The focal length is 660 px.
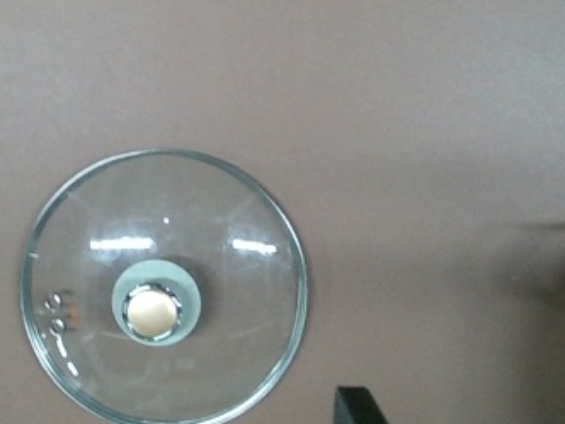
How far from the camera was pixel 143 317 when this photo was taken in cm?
50.4

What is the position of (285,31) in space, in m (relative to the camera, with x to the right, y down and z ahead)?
(0.001, -0.146, 0.534)

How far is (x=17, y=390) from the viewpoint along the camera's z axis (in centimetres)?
55.5

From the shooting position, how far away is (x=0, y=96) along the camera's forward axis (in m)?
0.521

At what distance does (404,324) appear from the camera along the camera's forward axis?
57.3 centimetres

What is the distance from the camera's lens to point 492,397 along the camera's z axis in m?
0.587

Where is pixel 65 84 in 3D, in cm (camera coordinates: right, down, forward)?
(-18.0, -10.6, 52.4)

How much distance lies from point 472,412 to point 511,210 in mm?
172

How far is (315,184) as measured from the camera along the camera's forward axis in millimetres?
552

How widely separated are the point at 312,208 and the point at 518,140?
0.568ft

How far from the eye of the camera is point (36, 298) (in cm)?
54.5

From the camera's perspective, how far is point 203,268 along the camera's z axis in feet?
1.816

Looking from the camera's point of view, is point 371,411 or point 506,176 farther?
point 506,176

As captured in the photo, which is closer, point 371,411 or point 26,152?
point 371,411

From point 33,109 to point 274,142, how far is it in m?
0.203

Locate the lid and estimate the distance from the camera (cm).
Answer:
(227, 268), 55.5 cm

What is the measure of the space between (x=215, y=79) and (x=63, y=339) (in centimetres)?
25.6

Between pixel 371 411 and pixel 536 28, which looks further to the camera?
pixel 536 28
